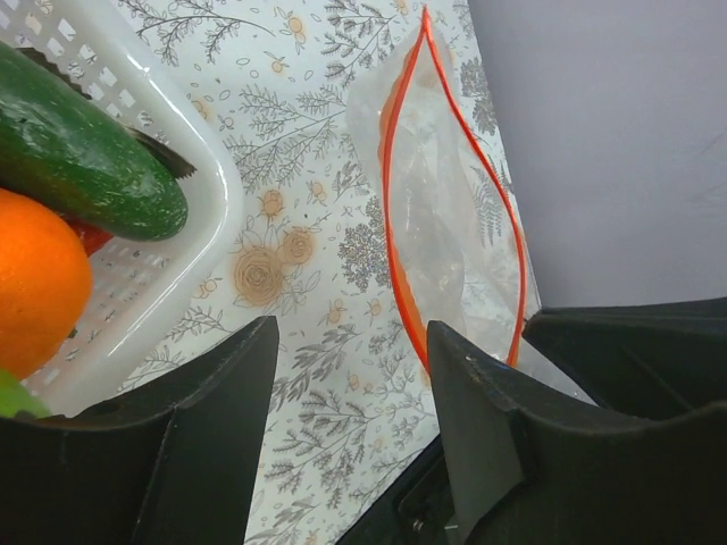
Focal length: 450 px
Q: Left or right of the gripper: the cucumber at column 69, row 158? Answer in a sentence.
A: The cucumber at column 69, row 158 lies to the gripper's left.
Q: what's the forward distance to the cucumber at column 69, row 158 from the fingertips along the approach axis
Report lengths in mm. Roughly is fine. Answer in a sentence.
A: The forward distance from the fingertips along the tool axis to the cucumber at column 69, row 158 is 55mm.
